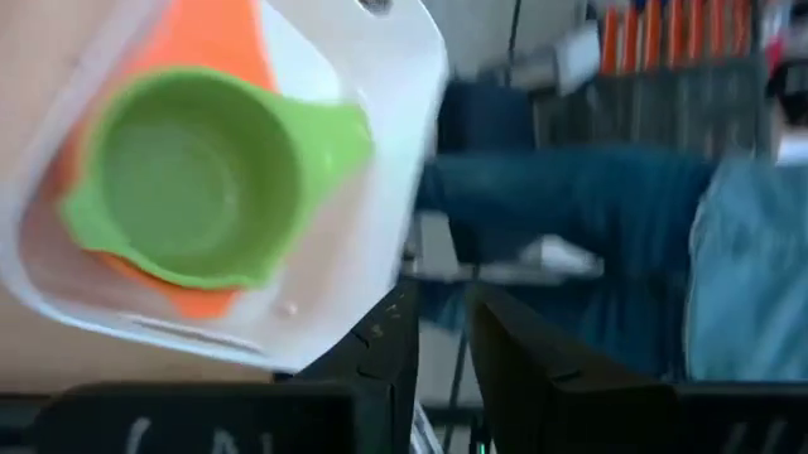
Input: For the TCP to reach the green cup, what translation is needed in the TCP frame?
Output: Left 3.9 in; up 0.9 in; forward 3.6 in.
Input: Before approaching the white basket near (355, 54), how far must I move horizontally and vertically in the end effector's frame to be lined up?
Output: Left 1.7 in; up 2.8 in.
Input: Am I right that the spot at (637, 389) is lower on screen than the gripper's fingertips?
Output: Yes.
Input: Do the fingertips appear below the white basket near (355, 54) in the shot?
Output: Yes.
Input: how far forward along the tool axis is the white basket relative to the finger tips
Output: About 7.3 in.
